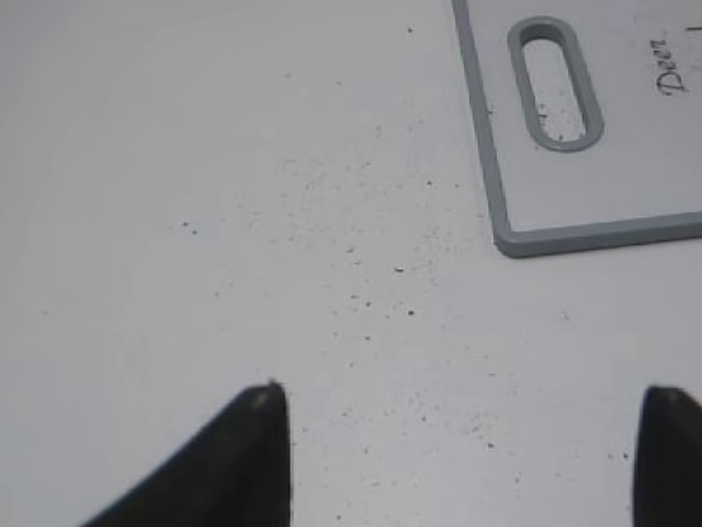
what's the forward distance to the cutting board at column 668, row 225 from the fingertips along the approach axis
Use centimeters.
28.4 cm.

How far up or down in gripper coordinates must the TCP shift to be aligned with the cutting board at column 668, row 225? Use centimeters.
Down: 7.2 cm.

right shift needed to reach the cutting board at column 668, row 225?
Yes.

